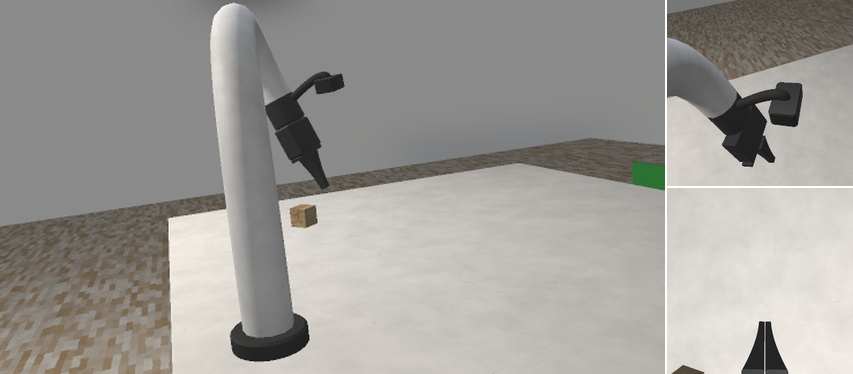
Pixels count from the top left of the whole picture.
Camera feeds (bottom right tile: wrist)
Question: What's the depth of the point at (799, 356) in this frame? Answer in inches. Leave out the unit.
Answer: 10.1

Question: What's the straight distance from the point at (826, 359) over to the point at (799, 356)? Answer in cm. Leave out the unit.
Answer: 4.0

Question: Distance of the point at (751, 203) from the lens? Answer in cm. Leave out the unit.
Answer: 28.2

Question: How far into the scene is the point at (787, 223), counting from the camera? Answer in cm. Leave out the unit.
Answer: 27.3

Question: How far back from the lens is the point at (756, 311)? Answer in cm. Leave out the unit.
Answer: 26.8

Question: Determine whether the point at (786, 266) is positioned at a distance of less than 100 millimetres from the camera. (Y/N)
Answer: N.

